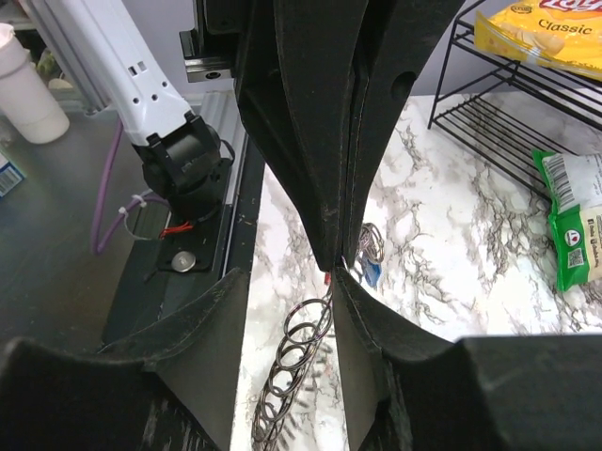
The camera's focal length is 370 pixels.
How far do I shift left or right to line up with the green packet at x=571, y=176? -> Right 31.4 cm.
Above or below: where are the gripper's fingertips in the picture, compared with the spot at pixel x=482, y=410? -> Above.
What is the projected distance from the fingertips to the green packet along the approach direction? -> About 23.0 cm.
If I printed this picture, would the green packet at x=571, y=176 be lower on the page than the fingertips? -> No.
